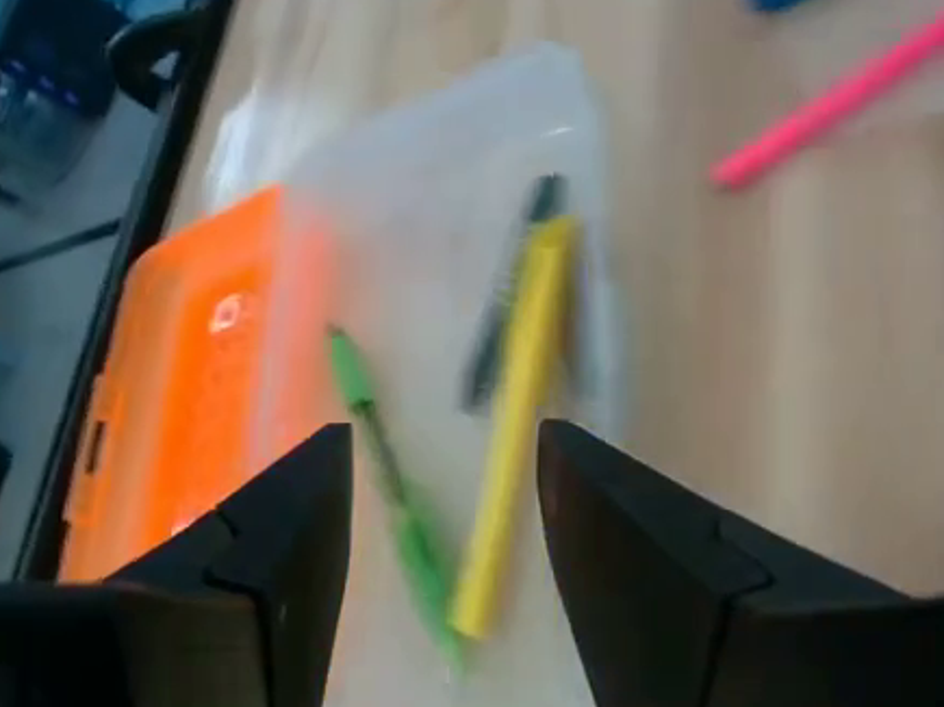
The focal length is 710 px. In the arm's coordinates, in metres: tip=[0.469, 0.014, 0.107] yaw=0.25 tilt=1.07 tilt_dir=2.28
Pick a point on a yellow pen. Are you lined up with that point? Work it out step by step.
Yellow pen: pixel (545, 272)
Where the gripper would land if it went straight down: (687, 579)
Offset right in the image ≈ -0.019 m
Offset up in the image ≈ 0.099 m
Image right, in the arm's axes = (cos(yaw), sin(yaw)) = (cos(0.25), sin(0.25)) = (0.969, 0.247)
Image up, in the arm's axes = (-sin(yaw), cos(yaw)) = (-0.247, 0.969)
Move = offset right · image right + offset up · image up = -0.019 · (0.969, 0.247) + 0.099 · (-0.247, 0.969) = (-0.043, 0.091) m
Goal = tip + move = (0.469, 0.014) + (-0.043, 0.091) = (0.426, 0.105) m
Distance to move = √((-0.043)² + 0.091²) = 0.101 m
Lined up (within 0.02 m)? 0.101 ≥ 0.02, so no
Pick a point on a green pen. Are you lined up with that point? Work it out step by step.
Green pen: pixel (426, 564)
Where the gripper would land if it went straight down: (687, 579)
Offset right in the image ≈ -0.077 m
Offset up in the image ≈ 0.014 m
Image right, in the arm's axes = (cos(yaw), sin(yaw)) = (cos(0.25), sin(0.25)) = (0.969, 0.247)
Image up, in the arm's axes = (-sin(yaw), cos(yaw)) = (-0.247, 0.969)
Move = offset right · image right + offset up · image up = -0.077 · (0.969, 0.247) + 0.014 · (-0.247, 0.969) = (-0.078, -0.005) m
Goal = tip + move = (0.469, 0.014) + (-0.078, -0.005) = (0.391, 0.009) m
Distance to move = √((-0.078)² + (-0.005)²) = 0.078 m
Lined up (within 0.02 m)? 0.078 ≥ 0.02, so no
